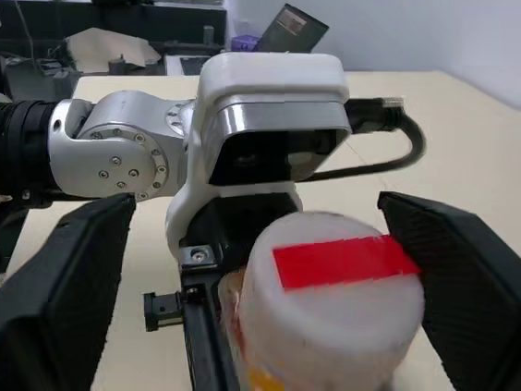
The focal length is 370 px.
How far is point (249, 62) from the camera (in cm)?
10.4
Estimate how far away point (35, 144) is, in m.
0.193
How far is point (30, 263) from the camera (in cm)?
6.6
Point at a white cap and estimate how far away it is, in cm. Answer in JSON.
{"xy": [326, 294], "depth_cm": 7.7}
